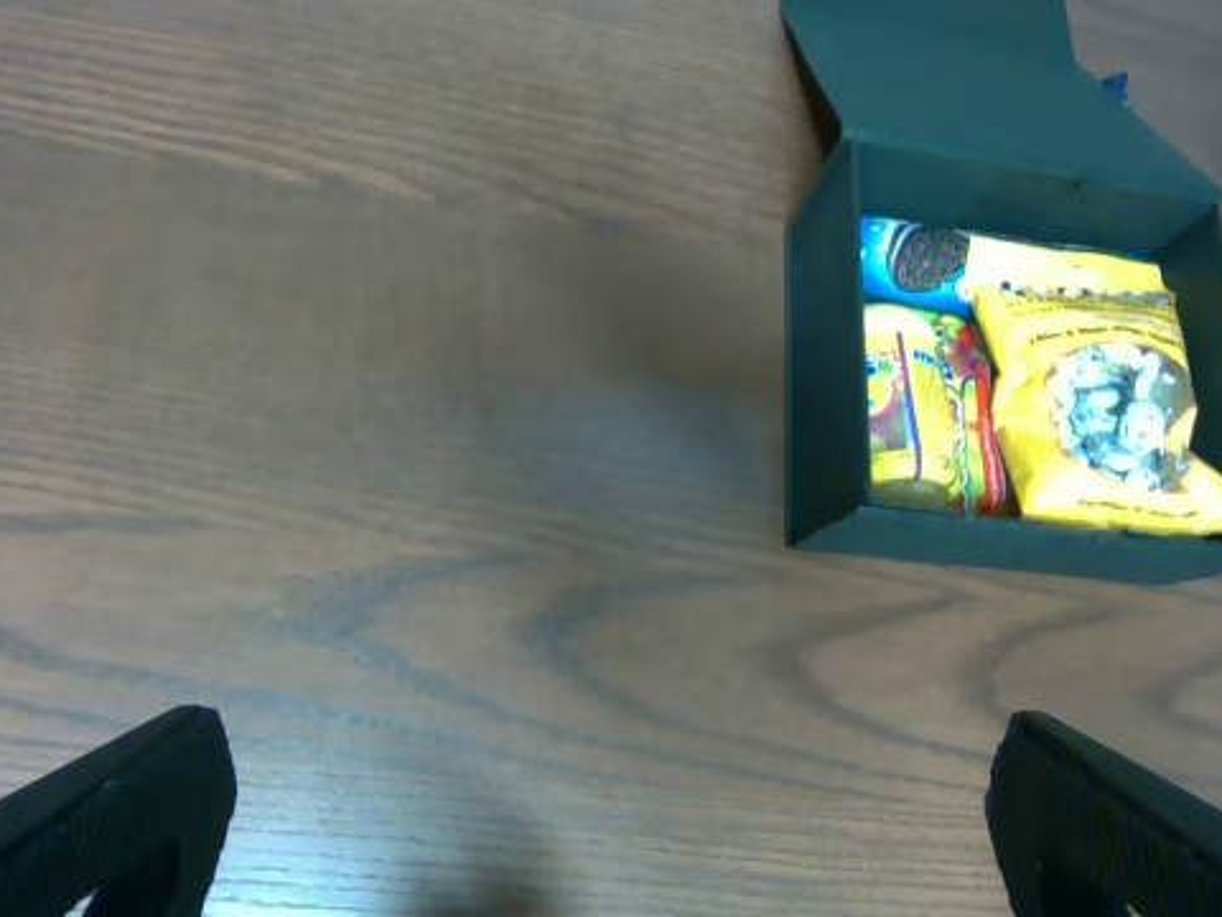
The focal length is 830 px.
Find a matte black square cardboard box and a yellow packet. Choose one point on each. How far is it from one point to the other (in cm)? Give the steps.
Matte black square cardboard box: pixel (991, 143), depth ≈ 41.0 cm
Yellow packet: pixel (1093, 390), depth ≈ 38.1 cm
Offset in the image plane ≈ 13.0 cm
Depth offset = 41.0 − 38.1 = 2.9 cm
Distance = √(offset in the image plane² + depth offset²) = √(13.0² + 2.9²) = 13.3 cm
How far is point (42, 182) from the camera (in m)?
0.40
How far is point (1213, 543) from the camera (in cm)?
33.6
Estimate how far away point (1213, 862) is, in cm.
6.1
